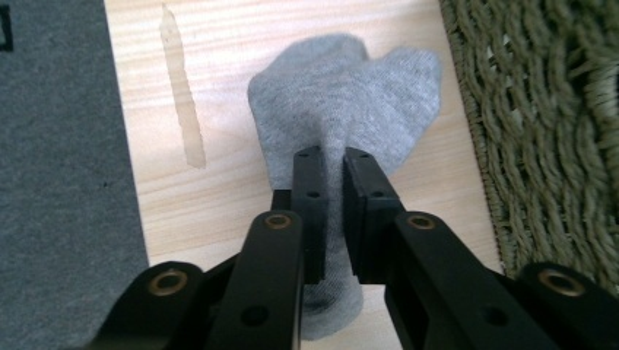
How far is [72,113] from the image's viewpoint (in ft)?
2.532

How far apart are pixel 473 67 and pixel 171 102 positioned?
0.157 meters

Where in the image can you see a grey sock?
[343,95]

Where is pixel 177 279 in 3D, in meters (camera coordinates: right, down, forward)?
(-0.026, 0.021, 0.062)

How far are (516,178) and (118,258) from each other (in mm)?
840

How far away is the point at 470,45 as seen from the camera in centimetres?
16.0

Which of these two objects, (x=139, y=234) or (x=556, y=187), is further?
(x=139, y=234)

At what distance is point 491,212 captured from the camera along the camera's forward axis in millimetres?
168

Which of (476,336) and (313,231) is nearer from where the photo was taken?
(476,336)

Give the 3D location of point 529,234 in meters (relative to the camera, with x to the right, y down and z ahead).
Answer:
(0.102, 0.028, 0.145)

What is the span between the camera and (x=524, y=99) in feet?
0.439

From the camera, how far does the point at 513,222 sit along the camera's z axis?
154 millimetres

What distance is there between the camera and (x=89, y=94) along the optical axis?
0.779 metres

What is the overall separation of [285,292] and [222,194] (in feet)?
0.372

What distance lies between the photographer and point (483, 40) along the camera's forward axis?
15.0 cm

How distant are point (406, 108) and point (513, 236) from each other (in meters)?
0.085

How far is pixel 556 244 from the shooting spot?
0.431ft

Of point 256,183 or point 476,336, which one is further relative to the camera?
point 256,183
